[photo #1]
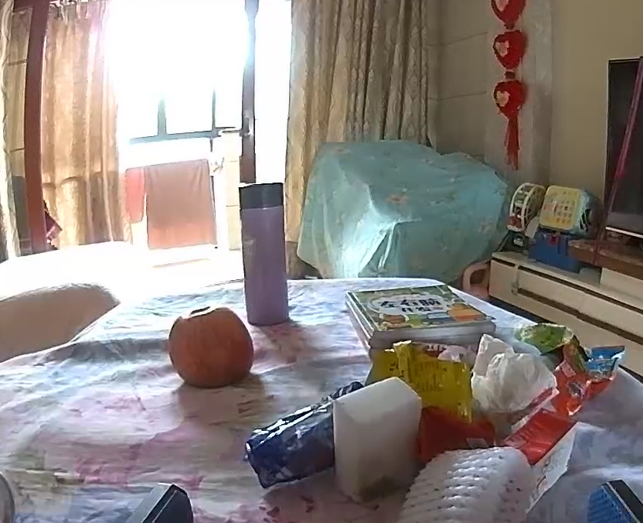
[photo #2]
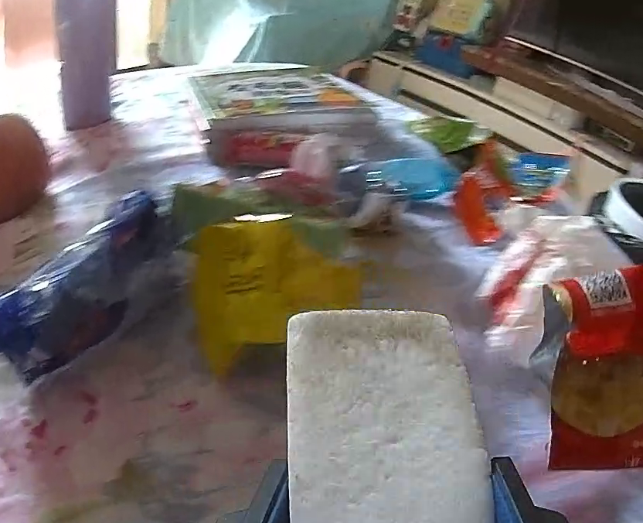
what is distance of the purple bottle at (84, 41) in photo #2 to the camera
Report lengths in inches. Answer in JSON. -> {"estimate_in": 18.7}
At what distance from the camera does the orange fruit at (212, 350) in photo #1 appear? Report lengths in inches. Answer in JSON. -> {"estimate_in": 21.9}
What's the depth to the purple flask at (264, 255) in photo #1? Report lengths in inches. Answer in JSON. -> {"estimate_in": 29.3}
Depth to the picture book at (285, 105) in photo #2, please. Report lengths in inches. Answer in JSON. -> {"estimate_in": 19.2}
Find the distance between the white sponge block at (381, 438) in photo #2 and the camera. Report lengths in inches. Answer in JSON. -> {"estimate_in": 4.2}
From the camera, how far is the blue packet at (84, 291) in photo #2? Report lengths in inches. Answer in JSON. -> {"estimate_in": 8.4}
